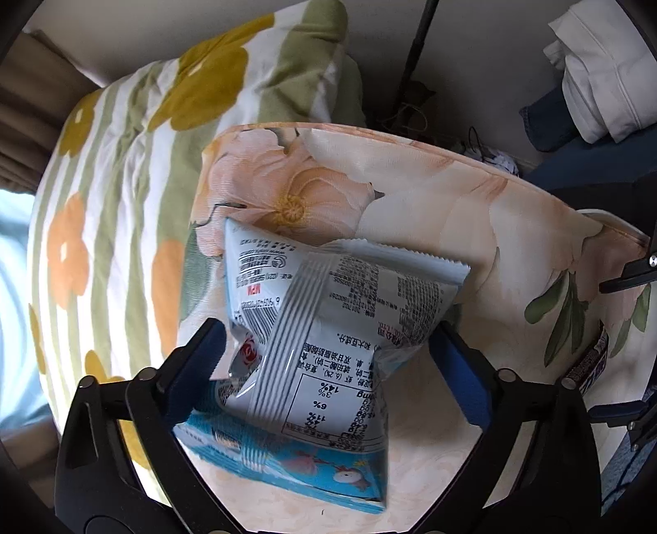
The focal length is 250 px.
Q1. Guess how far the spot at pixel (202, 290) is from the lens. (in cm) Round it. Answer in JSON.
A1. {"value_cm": 13}

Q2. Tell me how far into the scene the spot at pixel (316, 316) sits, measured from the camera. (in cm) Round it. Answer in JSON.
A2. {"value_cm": 7}

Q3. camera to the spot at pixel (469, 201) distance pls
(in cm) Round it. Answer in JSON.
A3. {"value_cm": 12}

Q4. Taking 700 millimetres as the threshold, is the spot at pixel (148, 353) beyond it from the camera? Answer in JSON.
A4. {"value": false}

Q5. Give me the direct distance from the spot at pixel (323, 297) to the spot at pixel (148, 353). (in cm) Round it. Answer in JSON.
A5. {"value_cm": 42}

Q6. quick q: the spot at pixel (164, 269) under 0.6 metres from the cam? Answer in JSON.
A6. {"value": true}

